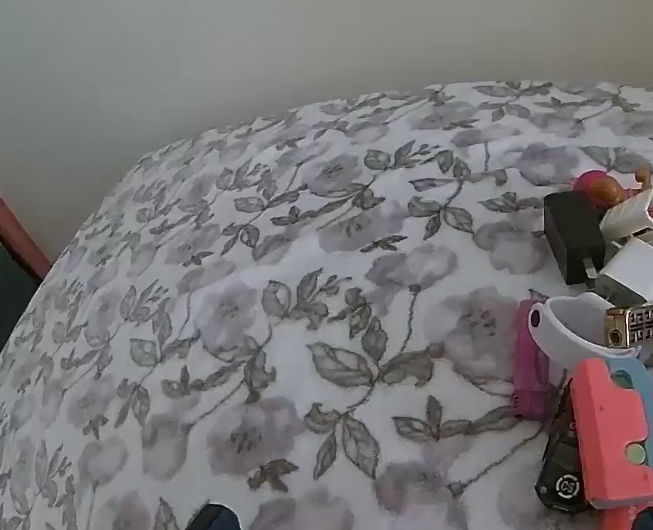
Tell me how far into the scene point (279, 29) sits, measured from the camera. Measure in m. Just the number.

0.611

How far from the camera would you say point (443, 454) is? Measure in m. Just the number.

0.226

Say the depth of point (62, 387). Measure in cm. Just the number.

43.3

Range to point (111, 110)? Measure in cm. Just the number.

83.1

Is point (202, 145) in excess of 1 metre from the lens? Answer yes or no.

no

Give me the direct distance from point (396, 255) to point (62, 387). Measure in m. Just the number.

0.376

